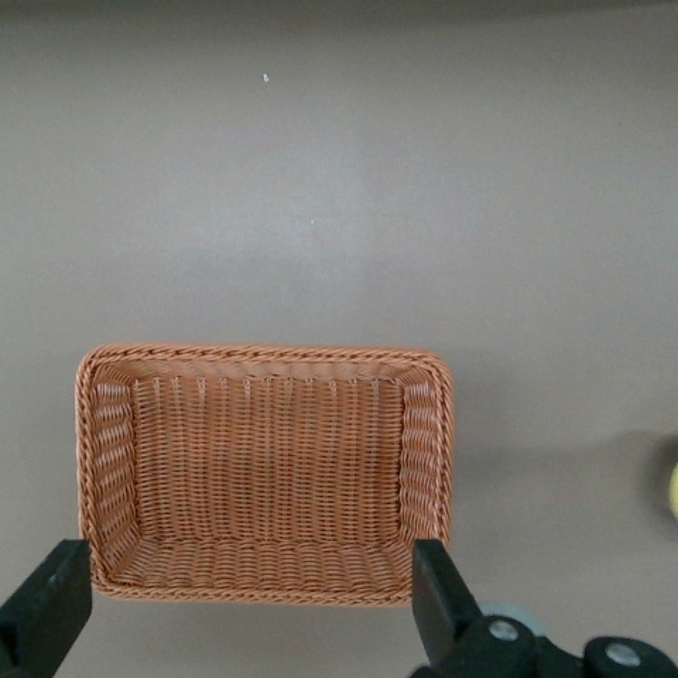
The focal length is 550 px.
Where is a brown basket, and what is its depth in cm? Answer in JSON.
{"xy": [252, 473], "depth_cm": 55.8}
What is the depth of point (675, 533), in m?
0.563
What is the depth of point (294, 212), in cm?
54.3
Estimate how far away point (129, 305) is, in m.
0.554
